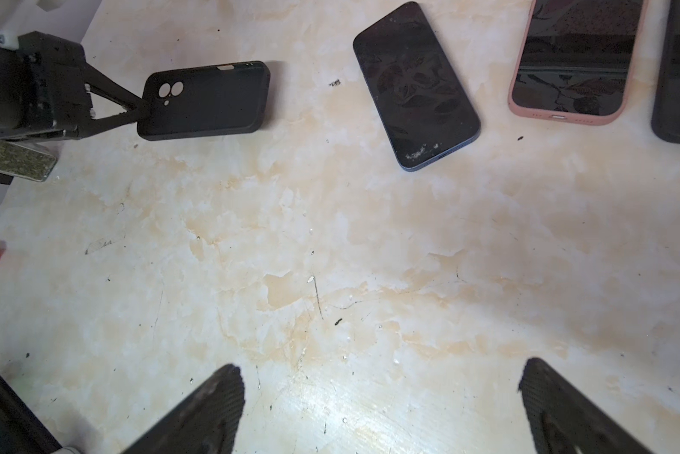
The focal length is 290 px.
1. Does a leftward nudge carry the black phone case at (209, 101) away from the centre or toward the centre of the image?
away from the centre
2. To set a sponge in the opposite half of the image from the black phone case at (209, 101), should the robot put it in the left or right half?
right
